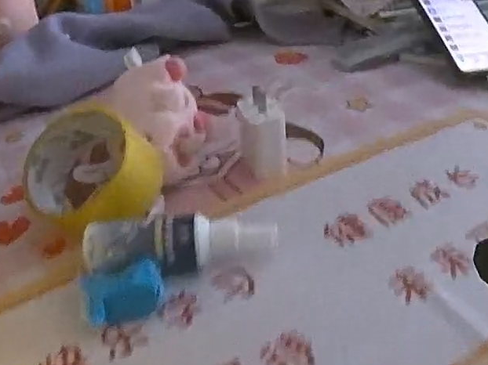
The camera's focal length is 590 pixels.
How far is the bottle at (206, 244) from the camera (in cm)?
35.9
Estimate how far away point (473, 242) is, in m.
0.369
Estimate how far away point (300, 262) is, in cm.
36.1
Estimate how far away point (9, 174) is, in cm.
46.5
